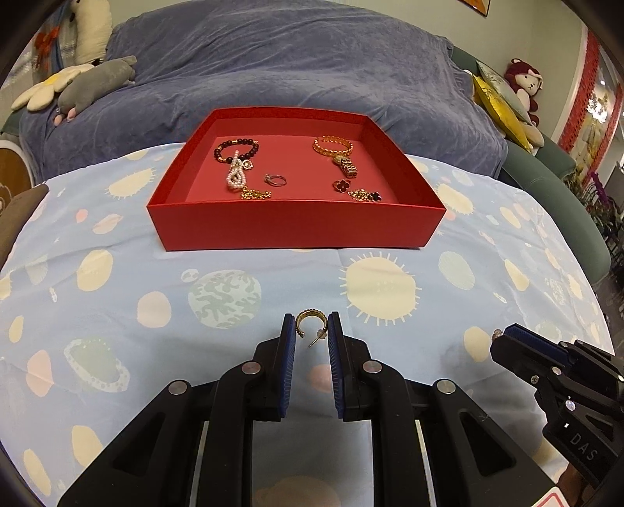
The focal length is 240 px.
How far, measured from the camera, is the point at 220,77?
639 millimetres

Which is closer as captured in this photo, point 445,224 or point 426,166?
point 445,224

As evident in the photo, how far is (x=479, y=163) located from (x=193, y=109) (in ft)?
3.667

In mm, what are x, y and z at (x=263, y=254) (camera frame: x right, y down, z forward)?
(-40, -6, 188)

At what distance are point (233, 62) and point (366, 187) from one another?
96.0 cm

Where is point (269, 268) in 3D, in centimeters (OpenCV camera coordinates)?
(-3.3, 0.5, 18.1)

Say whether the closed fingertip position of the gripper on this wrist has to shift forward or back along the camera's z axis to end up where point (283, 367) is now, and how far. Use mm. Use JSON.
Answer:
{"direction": "back", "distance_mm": 49}

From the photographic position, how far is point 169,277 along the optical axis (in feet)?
0.531

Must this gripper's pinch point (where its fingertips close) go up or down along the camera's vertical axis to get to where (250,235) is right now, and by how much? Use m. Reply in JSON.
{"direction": "up", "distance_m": 0.055}

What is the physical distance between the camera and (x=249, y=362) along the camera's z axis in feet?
0.264

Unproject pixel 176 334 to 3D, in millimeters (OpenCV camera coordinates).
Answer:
(-91, 48, 137)

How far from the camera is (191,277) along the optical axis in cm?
16.5

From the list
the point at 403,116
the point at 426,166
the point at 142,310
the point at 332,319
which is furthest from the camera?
the point at 403,116

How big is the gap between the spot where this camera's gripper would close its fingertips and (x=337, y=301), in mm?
46

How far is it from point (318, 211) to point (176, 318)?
12.5cm

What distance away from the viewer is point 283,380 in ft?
0.250

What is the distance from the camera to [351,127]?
334mm

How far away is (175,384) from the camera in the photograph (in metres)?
0.064

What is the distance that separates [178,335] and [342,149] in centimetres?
31.1

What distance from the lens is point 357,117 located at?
324 mm

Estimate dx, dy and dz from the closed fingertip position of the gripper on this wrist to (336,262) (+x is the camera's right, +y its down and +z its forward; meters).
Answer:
(0.018, -0.035, 0.063)

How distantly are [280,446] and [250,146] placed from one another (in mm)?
337

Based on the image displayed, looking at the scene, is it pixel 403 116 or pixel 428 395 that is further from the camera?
pixel 403 116

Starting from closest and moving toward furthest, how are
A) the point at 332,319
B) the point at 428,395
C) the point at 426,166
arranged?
1. the point at 428,395
2. the point at 332,319
3. the point at 426,166

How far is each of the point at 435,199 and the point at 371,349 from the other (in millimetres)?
140

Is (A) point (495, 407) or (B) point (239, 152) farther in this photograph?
(B) point (239, 152)

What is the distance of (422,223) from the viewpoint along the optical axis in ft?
0.621
